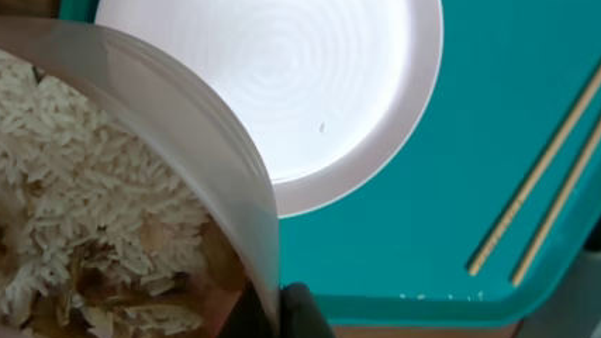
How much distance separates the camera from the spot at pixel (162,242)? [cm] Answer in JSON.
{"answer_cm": 12.8}
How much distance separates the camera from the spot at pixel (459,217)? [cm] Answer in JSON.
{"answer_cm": 36.0}
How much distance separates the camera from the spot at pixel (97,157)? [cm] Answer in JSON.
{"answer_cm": 12.0}
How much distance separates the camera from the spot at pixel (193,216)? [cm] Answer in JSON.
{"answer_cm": 12.6}
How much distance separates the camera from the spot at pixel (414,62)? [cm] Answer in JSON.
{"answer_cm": 26.6}
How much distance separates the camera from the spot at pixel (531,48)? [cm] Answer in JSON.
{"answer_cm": 30.4}
